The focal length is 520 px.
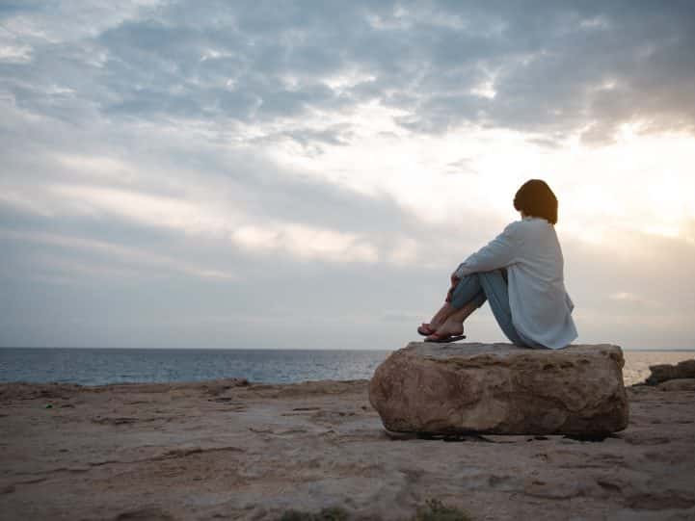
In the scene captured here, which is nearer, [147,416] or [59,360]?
[147,416]

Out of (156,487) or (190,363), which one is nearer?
(156,487)

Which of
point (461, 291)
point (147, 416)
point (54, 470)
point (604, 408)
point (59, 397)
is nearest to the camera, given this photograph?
point (54, 470)

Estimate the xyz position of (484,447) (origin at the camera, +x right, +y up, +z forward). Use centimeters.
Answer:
(105, -144, 401)

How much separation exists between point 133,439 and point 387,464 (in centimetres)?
235

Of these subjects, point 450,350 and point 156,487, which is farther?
point 450,350

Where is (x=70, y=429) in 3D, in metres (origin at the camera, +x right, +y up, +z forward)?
(-2.75, -1.69, 5.16)

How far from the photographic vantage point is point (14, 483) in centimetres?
326

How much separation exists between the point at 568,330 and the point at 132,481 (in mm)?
3891

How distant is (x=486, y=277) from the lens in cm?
514

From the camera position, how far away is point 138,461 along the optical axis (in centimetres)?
375

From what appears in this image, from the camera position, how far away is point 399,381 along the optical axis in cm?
469

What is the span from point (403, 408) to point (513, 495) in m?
1.68

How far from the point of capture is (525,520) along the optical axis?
268 cm

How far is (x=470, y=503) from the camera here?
2888 mm

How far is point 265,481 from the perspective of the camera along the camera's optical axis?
3.30 m

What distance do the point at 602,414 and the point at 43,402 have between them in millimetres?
7687

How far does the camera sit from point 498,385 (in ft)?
14.6

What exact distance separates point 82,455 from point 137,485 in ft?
3.16

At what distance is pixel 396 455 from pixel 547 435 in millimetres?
1522

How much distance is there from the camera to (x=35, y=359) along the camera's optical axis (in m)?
78.9

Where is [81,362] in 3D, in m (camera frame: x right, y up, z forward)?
(-35.70, -13.76, 69.64)

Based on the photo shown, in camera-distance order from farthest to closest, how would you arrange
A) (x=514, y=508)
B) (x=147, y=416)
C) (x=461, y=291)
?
(x=147, y=416) → (x=461, y=291) → (x=514, y=508)
